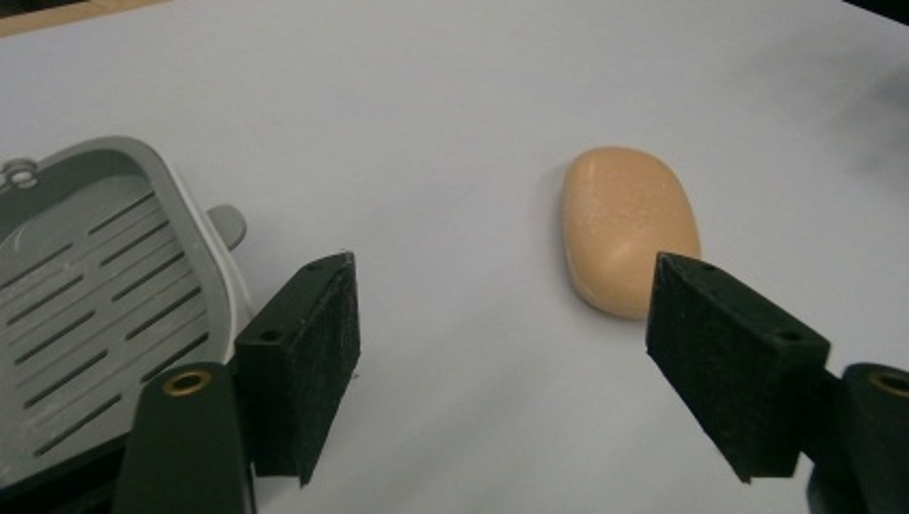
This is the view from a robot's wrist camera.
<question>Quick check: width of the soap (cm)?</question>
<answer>5.5 centimeters</answer>
